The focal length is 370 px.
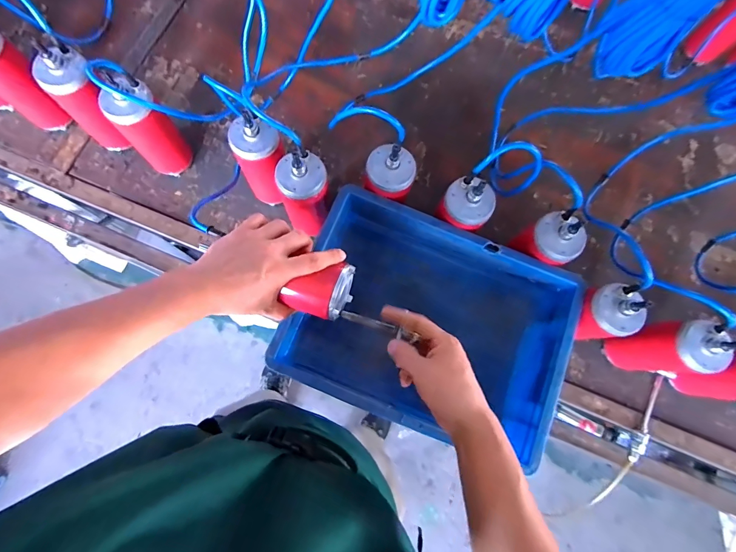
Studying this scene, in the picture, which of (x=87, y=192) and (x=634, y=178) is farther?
(x=634, y=178)

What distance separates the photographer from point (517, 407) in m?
0.575

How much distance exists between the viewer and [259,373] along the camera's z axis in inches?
53.11

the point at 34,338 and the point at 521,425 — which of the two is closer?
the point at 34,338

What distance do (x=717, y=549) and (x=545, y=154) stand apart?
1.599 metres

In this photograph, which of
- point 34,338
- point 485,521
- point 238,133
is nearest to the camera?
point 34,338

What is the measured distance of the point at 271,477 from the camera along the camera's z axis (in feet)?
1.140

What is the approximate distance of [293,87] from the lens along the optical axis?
725 millimetres

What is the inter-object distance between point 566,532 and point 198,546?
1.518 m

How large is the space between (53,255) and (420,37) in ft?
5.242

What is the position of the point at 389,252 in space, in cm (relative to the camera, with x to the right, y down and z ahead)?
(3.7, -4.0, 63.1)

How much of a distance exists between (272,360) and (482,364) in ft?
1.141

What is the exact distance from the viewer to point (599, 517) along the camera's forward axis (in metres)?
1.302

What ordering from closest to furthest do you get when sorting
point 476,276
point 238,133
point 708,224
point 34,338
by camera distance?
point 34,338
point 238,133
point 476,276
point 708,224

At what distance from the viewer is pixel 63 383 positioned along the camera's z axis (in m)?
0.326

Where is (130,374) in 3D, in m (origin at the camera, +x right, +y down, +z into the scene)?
(-0.875, 0.363, 1.350)

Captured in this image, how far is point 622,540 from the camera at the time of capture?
4.163ft

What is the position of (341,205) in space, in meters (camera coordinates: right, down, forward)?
(-0.040, -0.107, 0.555)

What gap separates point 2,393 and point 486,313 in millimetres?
600

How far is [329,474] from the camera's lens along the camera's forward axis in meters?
0.400

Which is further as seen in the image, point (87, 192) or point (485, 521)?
point (87, 192)

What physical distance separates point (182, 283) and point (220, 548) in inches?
10.07

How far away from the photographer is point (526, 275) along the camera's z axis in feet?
1.855
